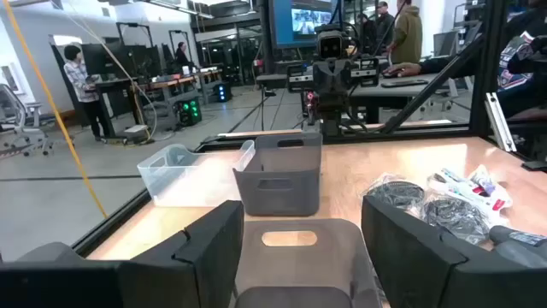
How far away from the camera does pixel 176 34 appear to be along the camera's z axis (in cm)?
518.8

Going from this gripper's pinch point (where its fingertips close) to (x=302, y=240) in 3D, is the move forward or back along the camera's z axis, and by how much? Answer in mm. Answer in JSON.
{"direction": "forward", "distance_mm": 282}

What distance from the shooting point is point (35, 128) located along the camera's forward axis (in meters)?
4.917

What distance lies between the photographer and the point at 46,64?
15.867 feet

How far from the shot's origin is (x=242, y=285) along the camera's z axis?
325 mm

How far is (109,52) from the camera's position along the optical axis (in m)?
3.806

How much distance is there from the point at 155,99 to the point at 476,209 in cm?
502.2

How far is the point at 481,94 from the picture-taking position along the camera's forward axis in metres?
0.665

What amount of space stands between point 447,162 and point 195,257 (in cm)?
63.4

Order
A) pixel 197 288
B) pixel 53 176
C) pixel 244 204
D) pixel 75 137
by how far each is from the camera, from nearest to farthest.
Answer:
1. pixel 197 288
2. pixel 244 204
3. pixel 53 176
4. pixel 75 137

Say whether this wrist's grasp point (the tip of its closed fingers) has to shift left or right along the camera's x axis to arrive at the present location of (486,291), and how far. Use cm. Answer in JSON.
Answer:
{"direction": "right", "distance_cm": 2.9}

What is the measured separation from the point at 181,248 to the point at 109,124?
5.007m

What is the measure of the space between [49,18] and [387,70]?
5922 mm

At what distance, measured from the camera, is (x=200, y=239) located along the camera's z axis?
0.227ft

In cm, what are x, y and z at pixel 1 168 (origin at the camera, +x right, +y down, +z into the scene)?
(-408.8, 16.1, 408.7)

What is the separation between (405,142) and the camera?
698mm

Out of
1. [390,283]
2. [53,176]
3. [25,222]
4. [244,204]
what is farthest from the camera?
[53,176]

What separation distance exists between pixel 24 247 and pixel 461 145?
2774 mm

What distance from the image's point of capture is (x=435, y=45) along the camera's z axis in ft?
14.177

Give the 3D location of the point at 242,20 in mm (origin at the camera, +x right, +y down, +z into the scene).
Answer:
(-633, -2585, 5230)

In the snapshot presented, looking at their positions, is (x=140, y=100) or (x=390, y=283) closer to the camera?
(x=390, y=283)

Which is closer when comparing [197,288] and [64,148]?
[197,288]

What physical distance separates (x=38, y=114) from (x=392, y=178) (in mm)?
6489

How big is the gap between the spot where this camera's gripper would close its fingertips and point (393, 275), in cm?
4.0

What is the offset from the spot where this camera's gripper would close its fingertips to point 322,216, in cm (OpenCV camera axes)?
(6.5, 7.7, 33.5)

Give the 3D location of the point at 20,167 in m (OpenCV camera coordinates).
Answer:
(-3.711, 0.145, 3.976)

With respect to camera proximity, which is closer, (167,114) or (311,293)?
(311,293)
